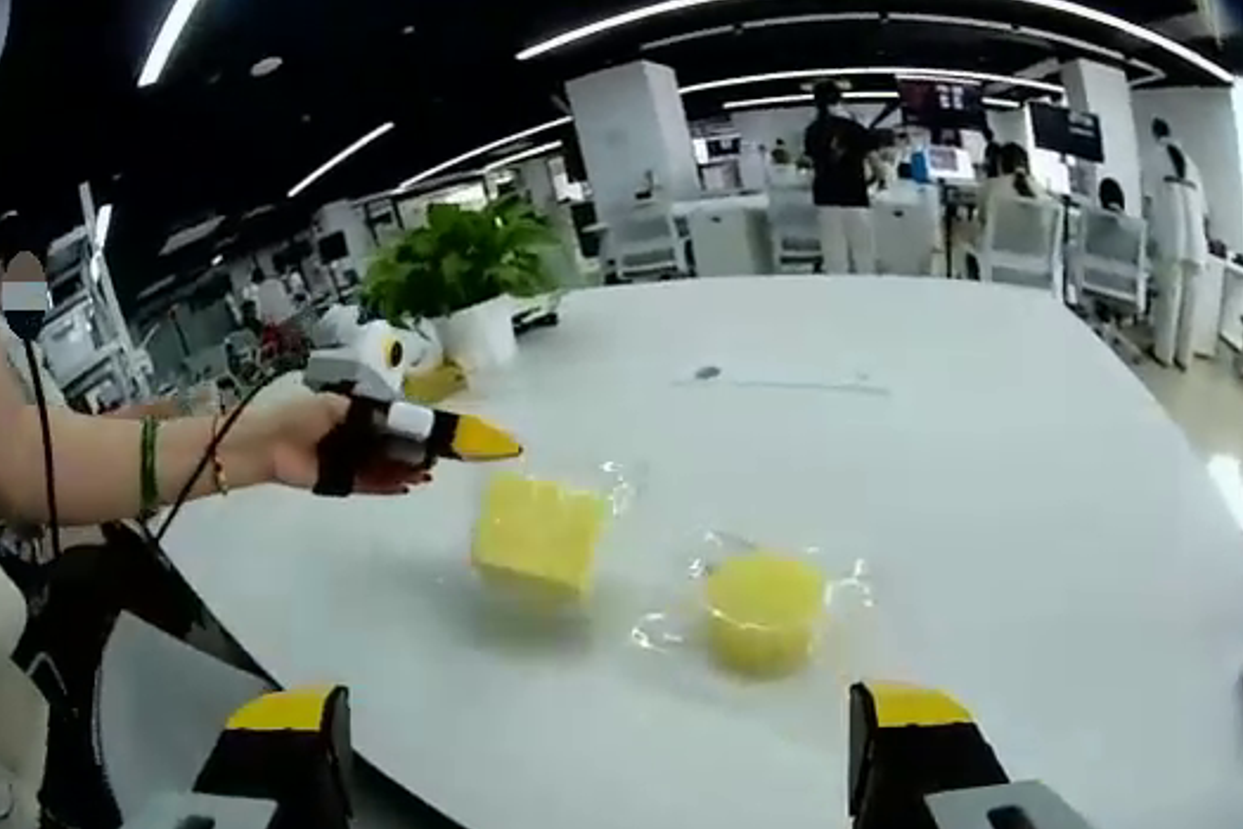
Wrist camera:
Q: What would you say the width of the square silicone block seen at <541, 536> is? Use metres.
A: The width across the square silicone block seen at <541, 536> works out to 0.094 metres.
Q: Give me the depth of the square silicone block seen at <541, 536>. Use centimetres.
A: In camera coordinates, the square silicone block seen at <541, 536> has a depth of 36.7 centimetres.
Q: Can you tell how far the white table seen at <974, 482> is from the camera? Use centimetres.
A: Seen from the camera, the white table seen at <974, 482> lies at a depth of 36.2 centimetres.
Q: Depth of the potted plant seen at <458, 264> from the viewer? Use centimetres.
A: The potted plant seen at <458, 264> lies at roughly 74.2 centimetres from the camera.
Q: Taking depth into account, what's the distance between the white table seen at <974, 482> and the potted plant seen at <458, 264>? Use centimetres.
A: The segment joining the white table seen at <974, 482> and the potted plant seen at <458, 264> has a length of 76.9 centimetres.
